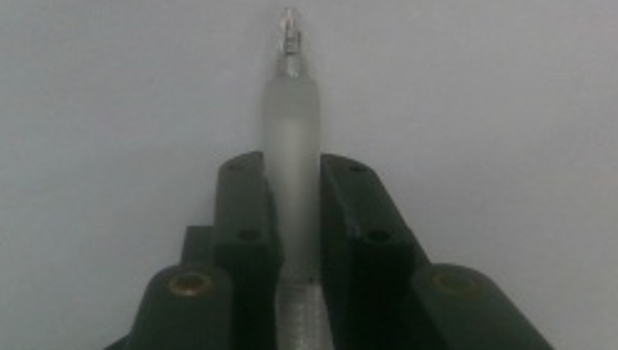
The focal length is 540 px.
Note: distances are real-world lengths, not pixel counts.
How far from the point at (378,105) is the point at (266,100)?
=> 2.7 cm
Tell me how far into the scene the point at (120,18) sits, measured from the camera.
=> 11.2 cm
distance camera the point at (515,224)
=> 12.4 cm
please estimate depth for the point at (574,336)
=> 12.4 cm
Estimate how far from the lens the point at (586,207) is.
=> 12.8 cm
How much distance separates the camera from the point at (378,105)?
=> 12.1 cm
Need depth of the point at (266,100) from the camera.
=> 10.7 cm
